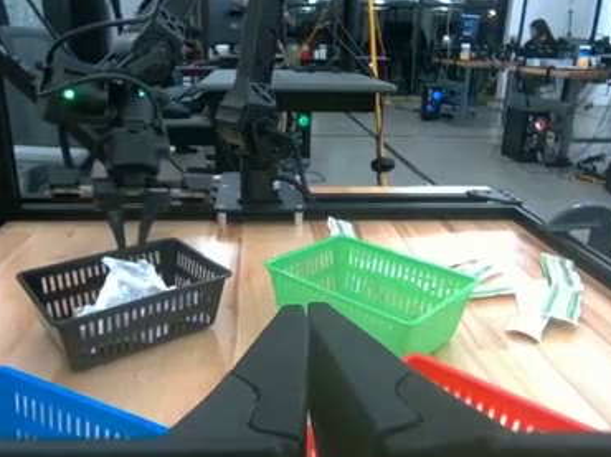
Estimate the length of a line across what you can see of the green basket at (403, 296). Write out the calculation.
True size ≈ 16.9 cm
Edge pixels: (269, 262), (457, 323)
Size in the image = sqrt((457 - 269)^2 + (323 - 262)^2) = 198 px
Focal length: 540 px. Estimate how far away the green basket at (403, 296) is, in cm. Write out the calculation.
Depth = focal length * true size / size in the image = 540 * 16.9 / 198 = 46.1 cm
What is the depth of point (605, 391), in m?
0.405
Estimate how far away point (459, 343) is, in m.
0.467
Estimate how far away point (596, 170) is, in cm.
355.2
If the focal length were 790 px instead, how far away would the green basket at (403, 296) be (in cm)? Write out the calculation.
Depth = focal length * true size / size in the image = 790 * 16.9 / 198 = 67.4 cm
